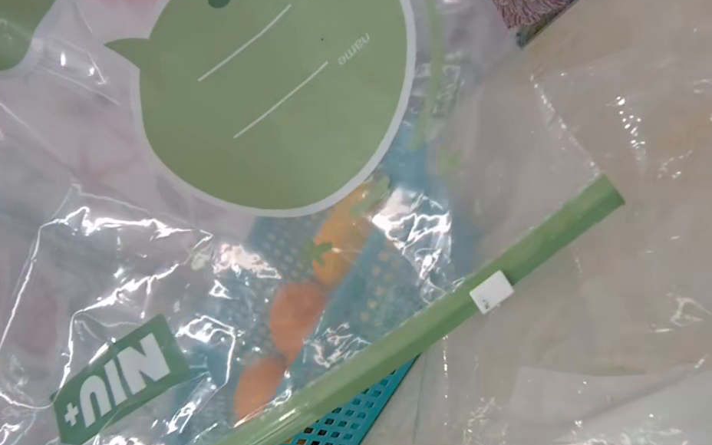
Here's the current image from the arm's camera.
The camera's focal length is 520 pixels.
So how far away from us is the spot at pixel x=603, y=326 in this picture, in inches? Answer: 10.8 in
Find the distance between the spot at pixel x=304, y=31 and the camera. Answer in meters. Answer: 0.215 m
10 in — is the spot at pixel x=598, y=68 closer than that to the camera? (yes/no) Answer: no
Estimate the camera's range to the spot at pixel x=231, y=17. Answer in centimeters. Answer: 21.6 cm
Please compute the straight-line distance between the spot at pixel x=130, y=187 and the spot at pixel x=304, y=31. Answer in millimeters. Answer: 90 mm
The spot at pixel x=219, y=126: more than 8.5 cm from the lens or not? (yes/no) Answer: yes
